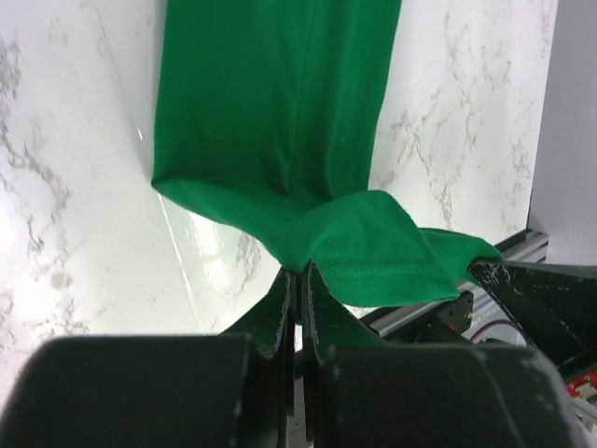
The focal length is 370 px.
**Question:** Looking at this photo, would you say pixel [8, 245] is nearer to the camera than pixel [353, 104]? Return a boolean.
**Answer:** true

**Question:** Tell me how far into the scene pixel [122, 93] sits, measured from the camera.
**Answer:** It's roughly 9.5 inches from the lens.

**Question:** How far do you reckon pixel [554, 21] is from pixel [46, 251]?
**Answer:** Approximately 23.7 inches.

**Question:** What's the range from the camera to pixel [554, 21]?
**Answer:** Around 18.0 inches.

